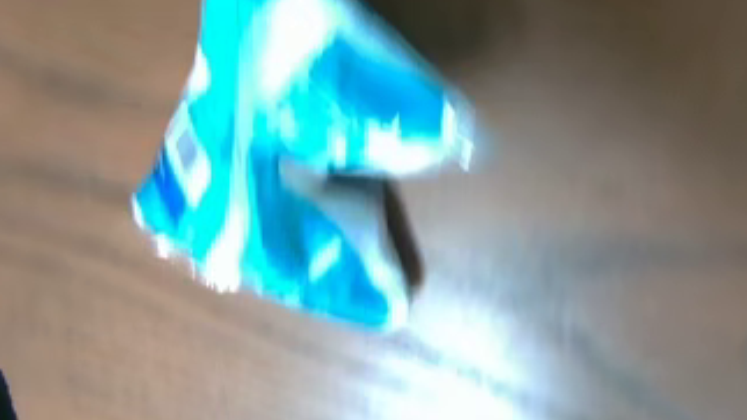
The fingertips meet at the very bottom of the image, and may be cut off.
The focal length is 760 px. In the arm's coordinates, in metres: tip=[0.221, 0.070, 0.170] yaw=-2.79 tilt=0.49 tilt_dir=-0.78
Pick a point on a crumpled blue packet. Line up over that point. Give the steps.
Crumpled blue packet: pixel (295, 158)
Going straight down, the gripper lands at: (478, 232)
Error right in the picture ≈ -0.049 m
Error up in the picture ≈ 0.028 m
Picture right, in the arm's axes = (cos(yaw), sin(yaw)) = (cos(-2.79), sin(-2.79)) = (-0.939, -0.344)
Picture up, in the arm's axes = (-sin(yaw), cos(yaw)) = (0.344, -0.939)
Move = error right × picture right + error up × picture up = -0.049 × (-0.939, -0.344) + 0.028 × (0.344, -0.939) = (0.056, -0.009) m
New position = tip + move = (0.221, 0.070) + (0.056, -0.009) = (0.277, 0.061) m
Length of the move = √(0.056² + (-0.009)²) = 0.057 m
Lined up already (within 0.02 m)? 0.057 ≥ 0.02, so no
